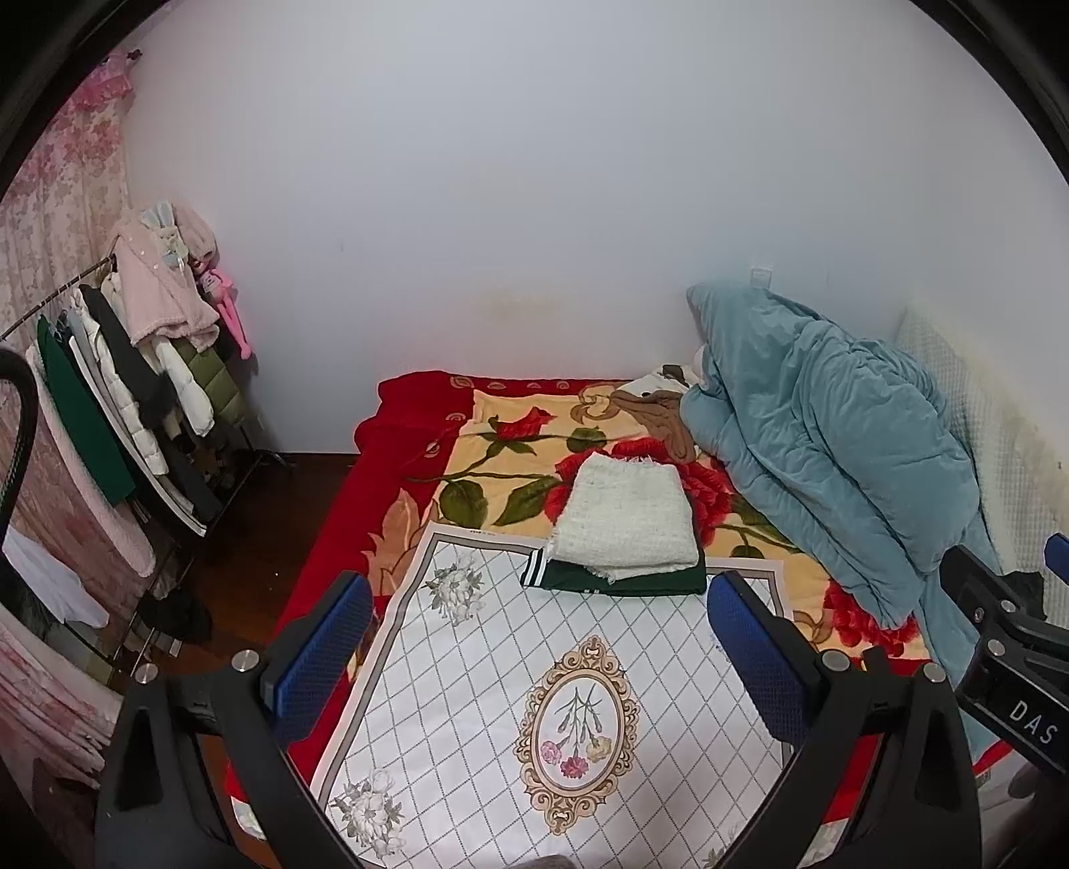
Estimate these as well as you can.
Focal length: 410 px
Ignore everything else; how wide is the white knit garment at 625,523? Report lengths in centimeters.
approx. 26.9 cm
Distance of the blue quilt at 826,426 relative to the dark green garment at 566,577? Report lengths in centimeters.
approx. 69.9 cm
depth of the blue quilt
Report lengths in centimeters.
approx. 79.8 cm
